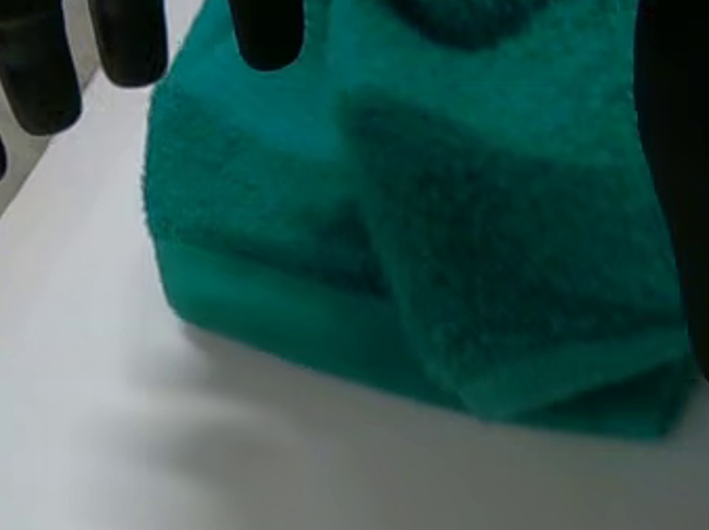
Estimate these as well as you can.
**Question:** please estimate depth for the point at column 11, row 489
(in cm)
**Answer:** Approx. 25.5cm.

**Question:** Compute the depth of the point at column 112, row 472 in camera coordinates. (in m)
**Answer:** Approx. 0.229m.

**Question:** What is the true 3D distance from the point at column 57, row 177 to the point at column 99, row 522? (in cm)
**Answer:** Approx. 31.8cm.

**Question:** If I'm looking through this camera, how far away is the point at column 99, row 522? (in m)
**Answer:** Approx. 0.216m.

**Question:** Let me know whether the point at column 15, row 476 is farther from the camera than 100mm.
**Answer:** Yes.

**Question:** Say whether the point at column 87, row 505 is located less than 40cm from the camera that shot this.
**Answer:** Yes.

